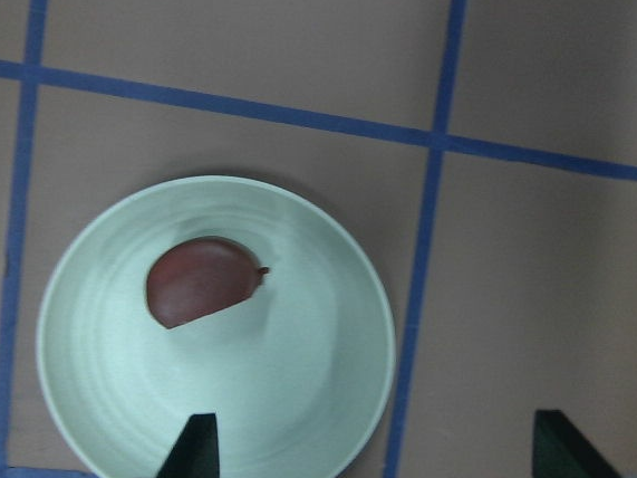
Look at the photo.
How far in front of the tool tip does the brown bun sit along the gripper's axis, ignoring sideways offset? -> 12.5 centimetres.
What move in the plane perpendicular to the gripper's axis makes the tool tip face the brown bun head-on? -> Left: 8.4 centimetres, then up: 2.0 centimetres.
